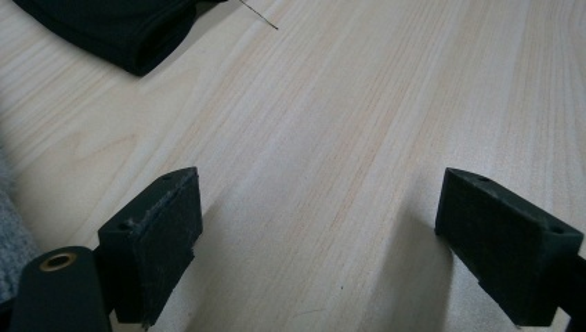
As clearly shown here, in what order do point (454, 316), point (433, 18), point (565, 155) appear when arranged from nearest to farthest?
point (454, 316) → point (565, 155) → point (433, 18)

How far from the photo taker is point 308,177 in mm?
114

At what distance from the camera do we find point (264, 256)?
0.331ft

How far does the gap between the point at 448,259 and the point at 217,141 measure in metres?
0.10

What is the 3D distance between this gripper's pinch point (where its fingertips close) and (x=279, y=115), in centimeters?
3.6

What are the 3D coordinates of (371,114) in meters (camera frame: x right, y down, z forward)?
(0.033, -0.022, 0.128)

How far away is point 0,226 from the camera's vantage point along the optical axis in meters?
0.08

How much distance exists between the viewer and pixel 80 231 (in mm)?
104

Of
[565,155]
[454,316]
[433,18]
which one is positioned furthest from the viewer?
[433,18]

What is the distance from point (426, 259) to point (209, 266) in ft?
0.24

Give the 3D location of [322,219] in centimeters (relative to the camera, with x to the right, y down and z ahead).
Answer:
(1.0, 1.9, 10.7)

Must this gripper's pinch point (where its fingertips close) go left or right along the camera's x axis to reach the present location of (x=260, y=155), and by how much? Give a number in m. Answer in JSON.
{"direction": "left", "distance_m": 0.022}

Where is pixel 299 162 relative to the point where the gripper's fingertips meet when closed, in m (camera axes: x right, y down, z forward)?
(-0.007, -0.009, 0.004)

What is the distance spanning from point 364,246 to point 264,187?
0.04 metres

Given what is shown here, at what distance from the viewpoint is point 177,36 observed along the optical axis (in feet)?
0.47

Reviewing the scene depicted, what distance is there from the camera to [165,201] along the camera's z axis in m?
0.07

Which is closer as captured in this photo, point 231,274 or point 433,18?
point 231,274

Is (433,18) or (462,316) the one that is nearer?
(462,316)

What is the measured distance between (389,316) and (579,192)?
3.48 inches

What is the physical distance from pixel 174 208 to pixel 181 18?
0.11 meters

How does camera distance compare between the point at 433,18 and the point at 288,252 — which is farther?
the point at 433,18

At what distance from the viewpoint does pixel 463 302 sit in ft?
0.31

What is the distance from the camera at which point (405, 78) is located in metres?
0.14

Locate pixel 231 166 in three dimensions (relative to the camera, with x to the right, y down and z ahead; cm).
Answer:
(-2.4, 0.0, 11.6)

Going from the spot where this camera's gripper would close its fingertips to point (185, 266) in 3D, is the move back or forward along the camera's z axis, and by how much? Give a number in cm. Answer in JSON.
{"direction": "back", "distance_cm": 3.2}

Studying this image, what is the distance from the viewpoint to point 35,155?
0.12m

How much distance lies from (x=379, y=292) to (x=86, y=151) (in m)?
0.12
